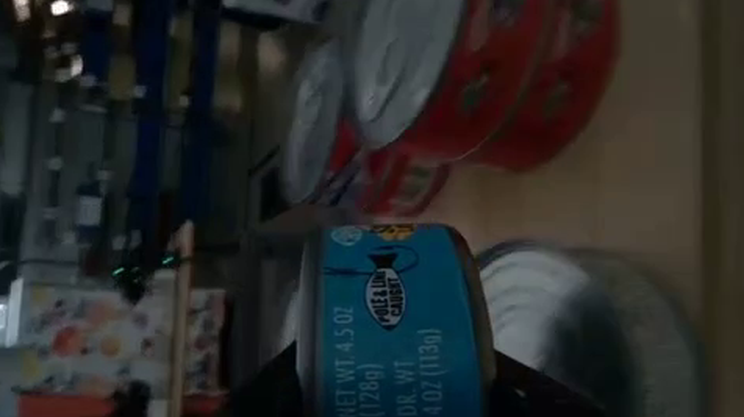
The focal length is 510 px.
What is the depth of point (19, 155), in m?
3.306
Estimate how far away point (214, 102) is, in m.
3.542
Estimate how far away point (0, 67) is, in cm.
327.5
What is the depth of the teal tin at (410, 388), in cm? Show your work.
Real span ~ 2.7 cm
Edges: (314, 388), (483, 388)
Span in the image = 483 - 314 = 169 px
Depth = focal length * real span / span in the image = 510 * 2.7 / 169 = 8.1 cm
